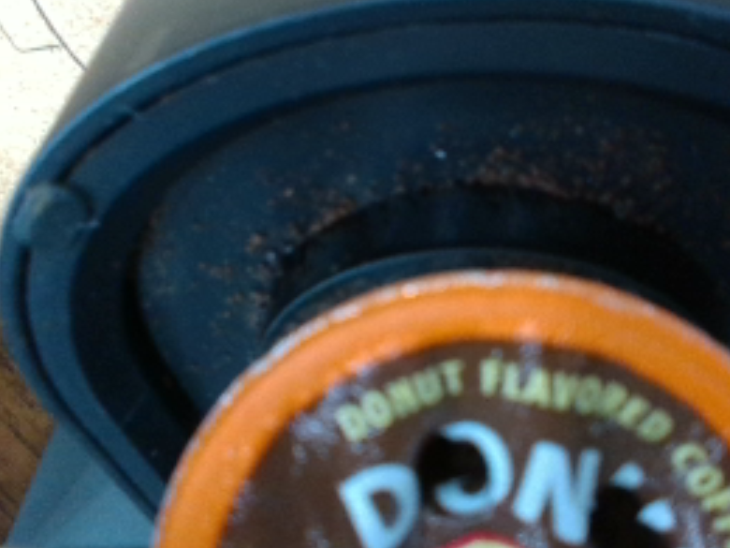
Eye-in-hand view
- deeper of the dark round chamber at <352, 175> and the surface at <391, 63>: The dark round chamber at <352, 175>.
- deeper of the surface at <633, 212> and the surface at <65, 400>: The surface at <65, 400>.
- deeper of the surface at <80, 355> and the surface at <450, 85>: The surface at <80, 355>.
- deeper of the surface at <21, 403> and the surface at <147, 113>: The surface at <21, 403>.
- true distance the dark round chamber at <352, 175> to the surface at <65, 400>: 54 mm.
